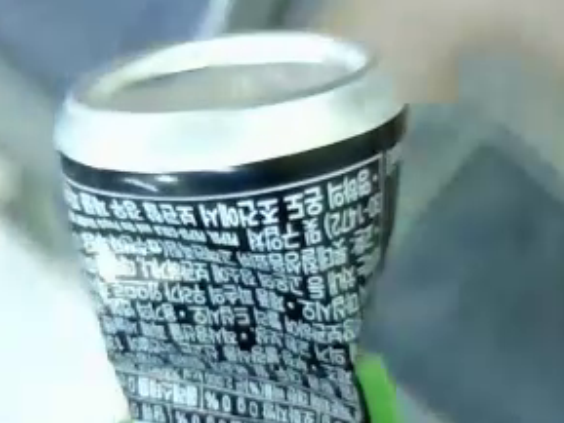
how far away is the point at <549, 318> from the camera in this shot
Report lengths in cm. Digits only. 36.6
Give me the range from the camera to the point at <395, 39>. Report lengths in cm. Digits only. 35.5
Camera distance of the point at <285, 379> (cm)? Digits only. 10.2
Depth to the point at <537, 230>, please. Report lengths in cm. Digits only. 35.4
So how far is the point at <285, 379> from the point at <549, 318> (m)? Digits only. 0.302
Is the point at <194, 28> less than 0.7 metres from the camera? yes
